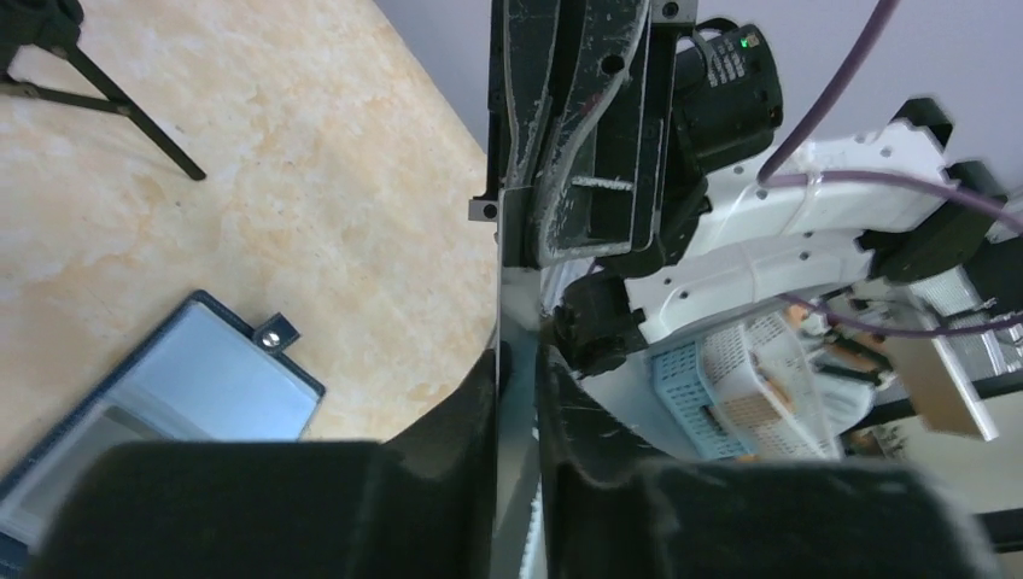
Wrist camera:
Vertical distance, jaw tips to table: 0.230 m
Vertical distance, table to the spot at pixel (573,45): 0.273 m
